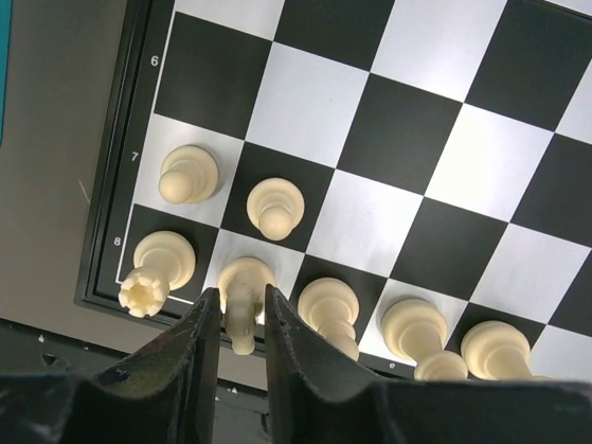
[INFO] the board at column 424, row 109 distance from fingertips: 9 cm
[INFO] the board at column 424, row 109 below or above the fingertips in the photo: above
